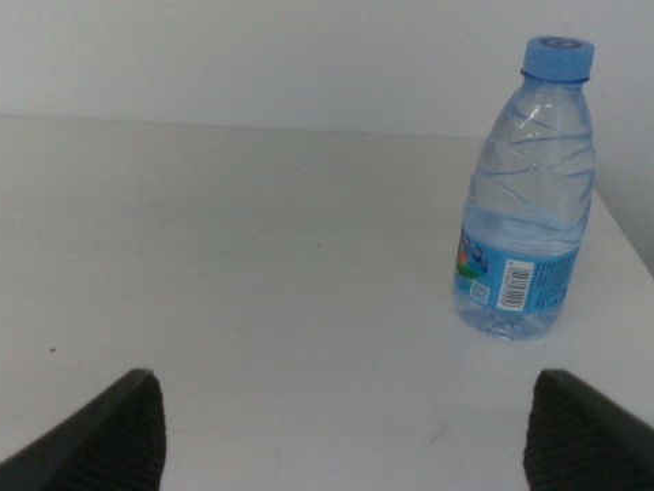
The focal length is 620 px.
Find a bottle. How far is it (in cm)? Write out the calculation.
Pixel: (527, 191)
Opposite edges: (497, 334), (567, 37)
Apparent size = sqrt((567 - 497)**2 + (334 - 37)**2) = 305 px
Real size ~ 16.4 cm
Distance = focal length * real size / apparent size = 620 * 16.4 / 305 = 33.3 cm
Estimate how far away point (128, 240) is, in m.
0.45
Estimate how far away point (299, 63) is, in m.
0.60
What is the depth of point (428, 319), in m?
0.38
